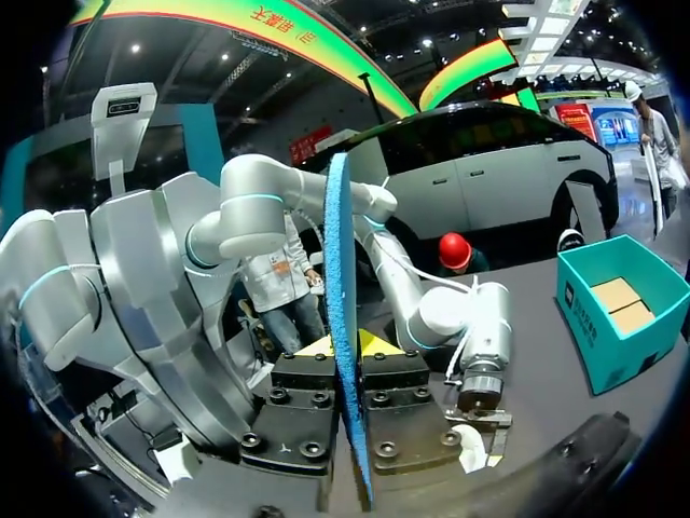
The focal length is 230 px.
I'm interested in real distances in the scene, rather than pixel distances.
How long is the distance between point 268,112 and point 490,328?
24.768ft

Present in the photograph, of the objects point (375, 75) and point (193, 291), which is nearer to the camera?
point (193, 291)

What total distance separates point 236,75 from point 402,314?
6.274 metres

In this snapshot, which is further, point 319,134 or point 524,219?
point 319,134

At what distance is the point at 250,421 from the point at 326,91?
728.1cm

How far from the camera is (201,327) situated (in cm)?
54.5

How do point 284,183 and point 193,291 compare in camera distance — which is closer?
point 284,183

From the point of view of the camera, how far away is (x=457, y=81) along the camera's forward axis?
4.470m

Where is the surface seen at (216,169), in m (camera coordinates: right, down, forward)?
(-1.414, -0.860, 2.069)

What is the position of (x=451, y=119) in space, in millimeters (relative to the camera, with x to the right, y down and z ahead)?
(1088, -1365, 1934)

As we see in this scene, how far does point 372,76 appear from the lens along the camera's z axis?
5.020m

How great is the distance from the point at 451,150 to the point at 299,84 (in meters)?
5.472

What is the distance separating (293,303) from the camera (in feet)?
4.310

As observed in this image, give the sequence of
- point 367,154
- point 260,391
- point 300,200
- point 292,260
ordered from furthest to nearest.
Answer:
point 367,154, point 292,260, point 260,391, point 300,200

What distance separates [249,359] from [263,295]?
1.227 ft

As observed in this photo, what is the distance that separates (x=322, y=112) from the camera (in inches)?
229.76

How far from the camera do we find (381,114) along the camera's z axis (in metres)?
5.569

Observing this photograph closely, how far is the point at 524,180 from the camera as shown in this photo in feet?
5.646

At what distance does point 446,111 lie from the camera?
192.5 centimetres

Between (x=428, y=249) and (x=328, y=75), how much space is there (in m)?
5.858

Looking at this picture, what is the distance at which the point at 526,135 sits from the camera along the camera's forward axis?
156.9 centimetres

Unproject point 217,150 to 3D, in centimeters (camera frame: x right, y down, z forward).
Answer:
(-144.7, -110.3, 207.5)

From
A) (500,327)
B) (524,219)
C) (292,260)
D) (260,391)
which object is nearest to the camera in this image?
(500,327)
